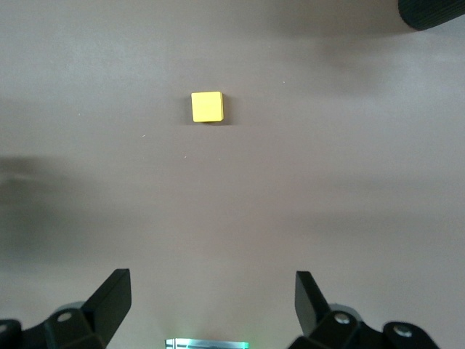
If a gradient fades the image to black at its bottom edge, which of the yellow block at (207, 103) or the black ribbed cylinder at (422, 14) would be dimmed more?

the yellow block

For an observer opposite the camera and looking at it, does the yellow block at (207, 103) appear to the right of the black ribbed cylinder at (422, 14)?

yes

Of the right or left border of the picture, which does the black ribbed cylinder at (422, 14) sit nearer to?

right

